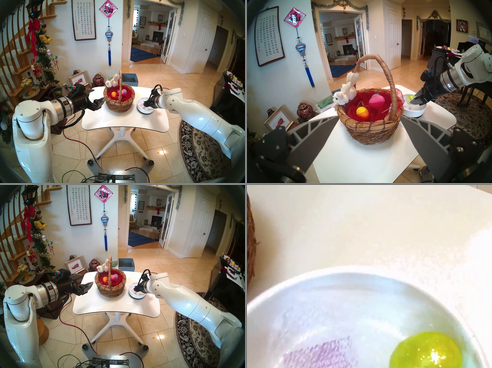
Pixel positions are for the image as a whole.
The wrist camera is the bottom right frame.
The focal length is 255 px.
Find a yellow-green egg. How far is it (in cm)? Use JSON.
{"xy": [426, 363], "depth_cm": 12.9}
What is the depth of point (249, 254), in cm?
18.3
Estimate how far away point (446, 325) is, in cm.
14.2
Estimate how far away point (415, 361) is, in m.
0.130
